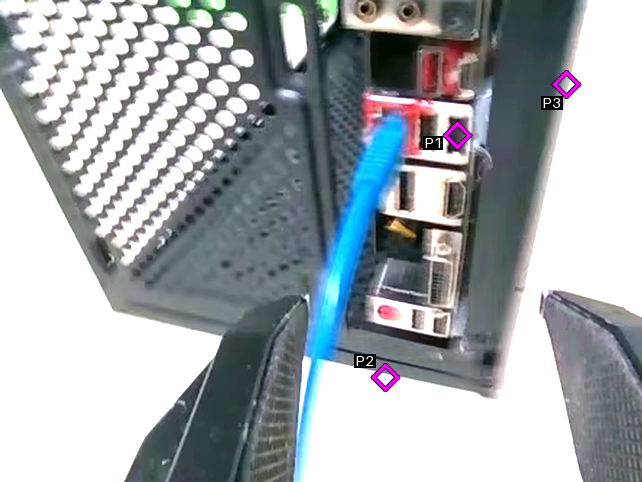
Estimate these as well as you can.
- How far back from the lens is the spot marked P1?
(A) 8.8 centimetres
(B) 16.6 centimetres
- B
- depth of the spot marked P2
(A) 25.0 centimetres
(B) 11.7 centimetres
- A
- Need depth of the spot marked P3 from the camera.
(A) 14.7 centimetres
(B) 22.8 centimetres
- A
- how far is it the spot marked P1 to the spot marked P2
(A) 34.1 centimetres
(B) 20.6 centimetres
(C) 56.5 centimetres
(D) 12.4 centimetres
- D
